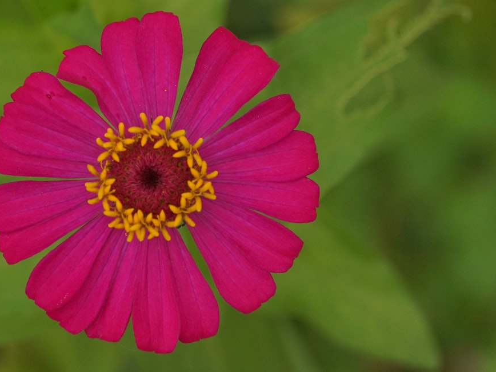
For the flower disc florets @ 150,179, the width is twenty-three millimetres.
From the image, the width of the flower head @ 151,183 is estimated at fifty-eight millimetres.
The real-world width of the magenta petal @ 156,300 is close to seven millimetres.
